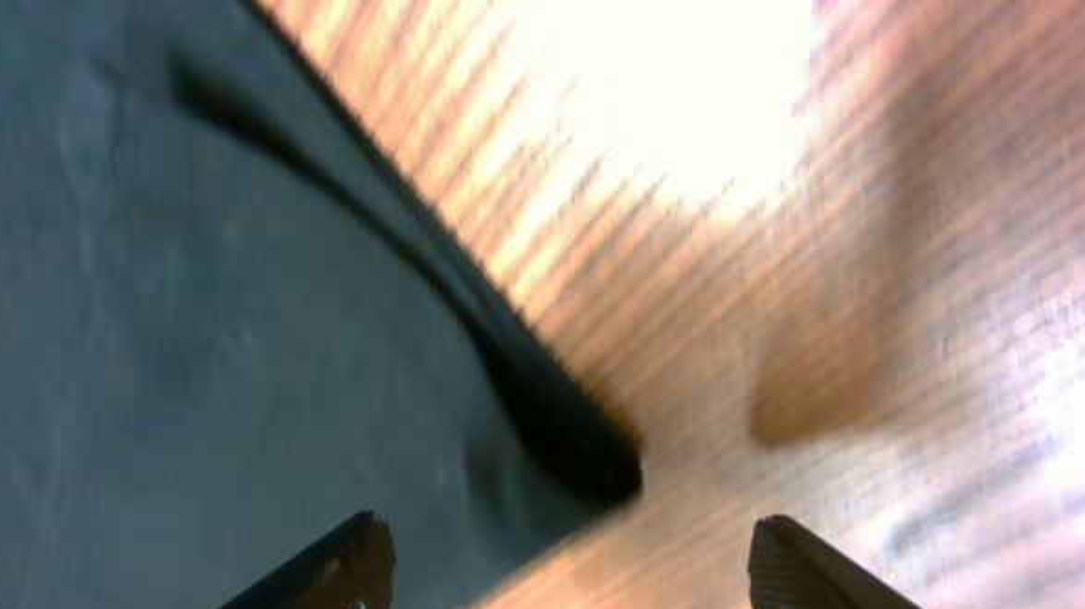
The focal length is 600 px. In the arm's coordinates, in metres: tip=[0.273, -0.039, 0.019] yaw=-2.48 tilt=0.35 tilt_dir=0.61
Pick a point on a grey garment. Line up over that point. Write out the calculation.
Grey garment: at (270, 369)
Spot straight below the gripper: (620, 445)
Gap right in the image ≈ -0.093 m
Gap up in the image ≈ -0.001 m
Image right, in the arm's axes = (cos(yaw), sin(yaw)) = (cos(-2.48), sin(-2.48)) = (-0.789, -0.614)
Image up, in the arm's axes = (-sin(yaw), cos(yaw)) = (0.614, -0.789)
Move = gap right × image right + gap up × image up = -0.093 × (-0.789, -0.614) + (-0.001) × (0.614, -0.789) = (0.073, 0.058) m
Goal = tip + move = (0.273, -0.039) + (0.073, 0.058) = (0.346, 0.019) m
Distance to move = √(0.073² + 0.058²) = 0.093 m
Lined up already (within 0.02 m)? 0.093 ≥ 0.02, so no
